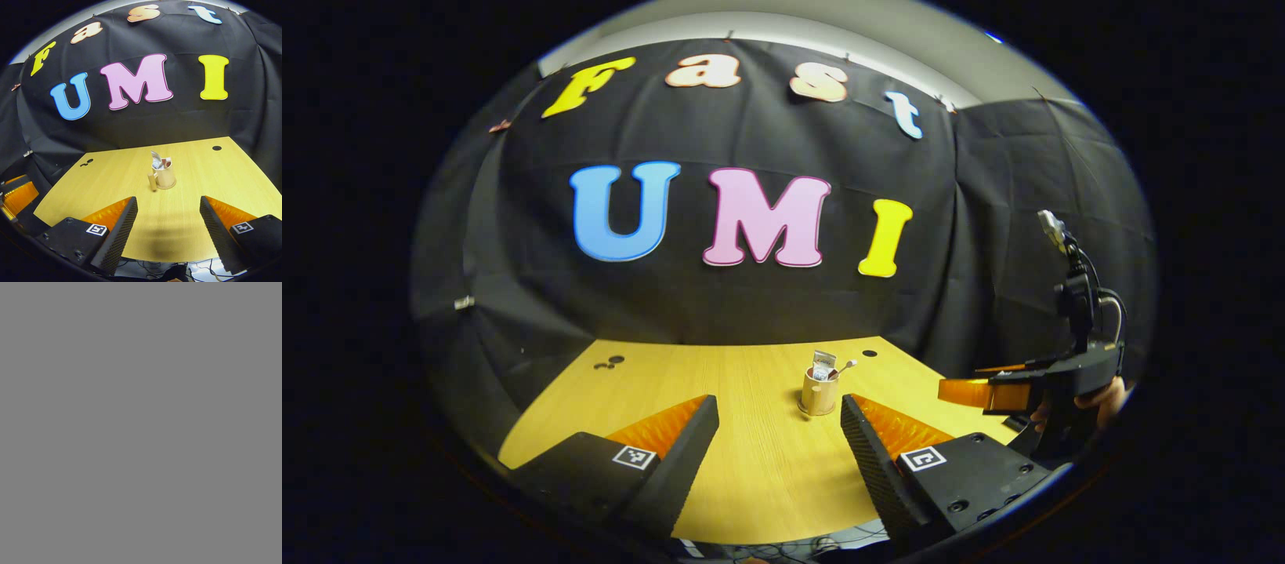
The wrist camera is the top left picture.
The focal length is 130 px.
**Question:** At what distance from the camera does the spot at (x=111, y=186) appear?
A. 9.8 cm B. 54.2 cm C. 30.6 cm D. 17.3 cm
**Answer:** B

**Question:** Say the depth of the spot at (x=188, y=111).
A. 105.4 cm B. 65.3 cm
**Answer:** B

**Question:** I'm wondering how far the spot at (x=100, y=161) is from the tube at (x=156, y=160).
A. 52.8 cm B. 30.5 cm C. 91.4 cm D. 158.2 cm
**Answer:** A

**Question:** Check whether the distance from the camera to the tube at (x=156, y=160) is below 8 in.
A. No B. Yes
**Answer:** A

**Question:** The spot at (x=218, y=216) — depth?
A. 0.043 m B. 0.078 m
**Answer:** B

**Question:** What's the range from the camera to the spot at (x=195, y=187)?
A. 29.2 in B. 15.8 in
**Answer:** B

